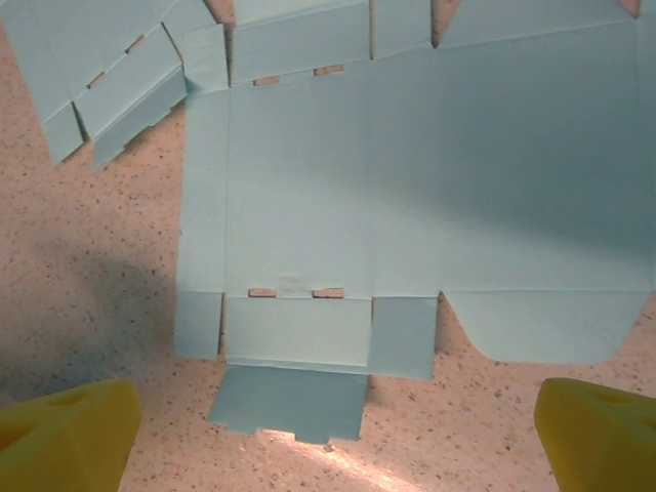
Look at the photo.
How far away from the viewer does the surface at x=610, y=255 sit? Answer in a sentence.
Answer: The surface at x=610, y=255 sits about 20.2 cm away.
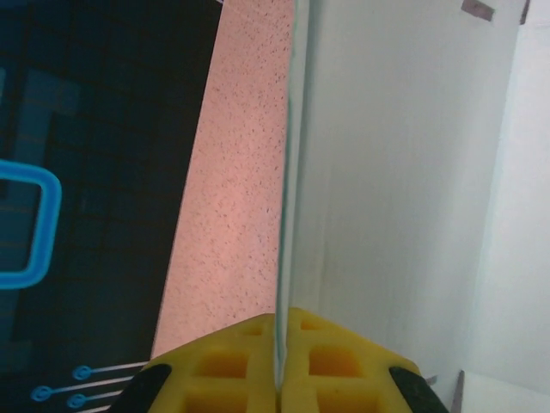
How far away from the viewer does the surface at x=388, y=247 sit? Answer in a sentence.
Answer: The surface at x=388, y=247 sits about 14.5 cm away.
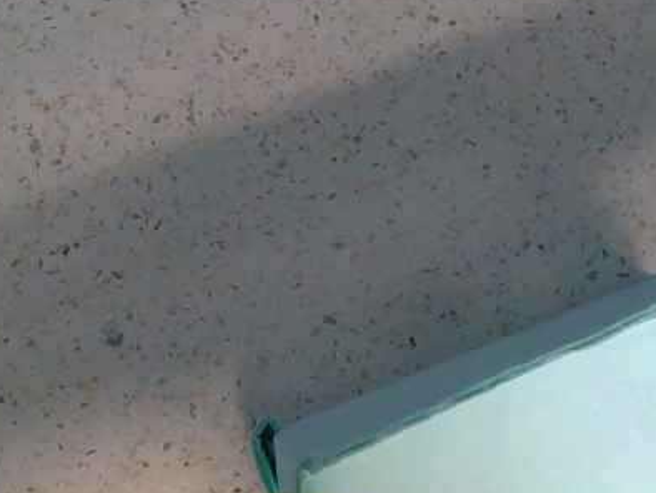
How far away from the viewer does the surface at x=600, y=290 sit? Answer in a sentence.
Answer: The surface at x=600, y=290 sits about 23.7 cm away.
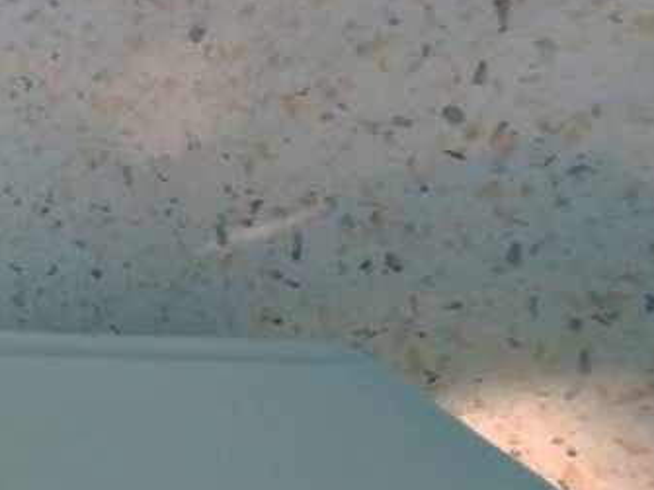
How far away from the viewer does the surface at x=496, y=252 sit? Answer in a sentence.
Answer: The surface at x=496, y=252 sits about 11.4 cm away.
